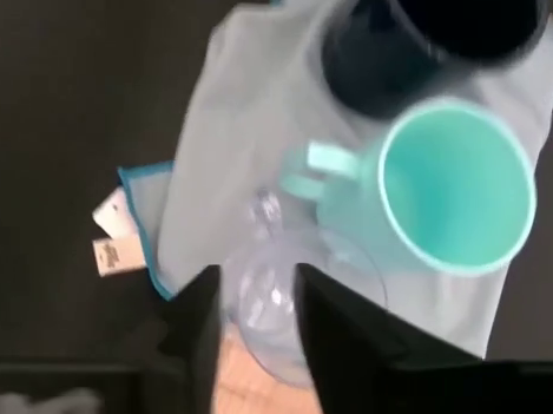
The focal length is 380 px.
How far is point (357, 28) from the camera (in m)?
0.235
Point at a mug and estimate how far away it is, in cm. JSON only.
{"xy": [405, 46], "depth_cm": 20.3}
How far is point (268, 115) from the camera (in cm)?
27.9
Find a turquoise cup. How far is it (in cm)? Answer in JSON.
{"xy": [426, 196], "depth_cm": 23.9}
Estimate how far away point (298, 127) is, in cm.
27.5
